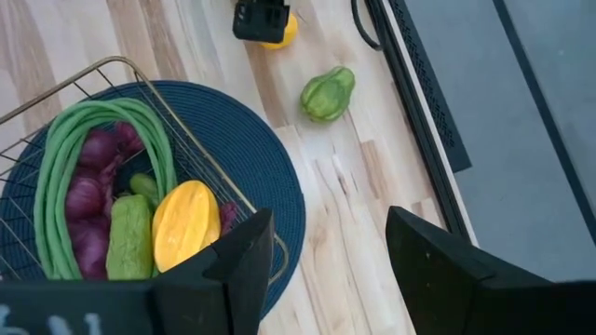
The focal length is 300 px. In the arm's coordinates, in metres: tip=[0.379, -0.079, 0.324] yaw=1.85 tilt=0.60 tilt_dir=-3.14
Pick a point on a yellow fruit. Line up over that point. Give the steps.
Yellow fruit: pixel (187, 226)
Spot straight below the gripper: (266, 231)
Offset right in the picture ≈ -0.088 m
Offset up in the picture ≈ 0.004 m
Picture right, in the arm's axes = (cos(yaw), sin(yaw)) = (cos(1.85), sin(1.85)) = (-0.276, 0.961)
Picture up, in the arm's axes = (-sin(yaw), cos(yaw)) = (-0.961, -0.276)
Move = offset right × picture right + offset up × picture up = -0.088 × (-0.276, 0.961) + 0.004 × (-0.961, -0.276) = (0.020, -0.086) m
New position = tip + move = (0.379, -0.079) + (0.020, -0.086) = (0.399, -0.165) m
Distance to move = √(0.020² + (-0.086)²) = 0.088 m
Lined up to begin with (within 0.02 m)? 0.088 ≥ 0.02, so no
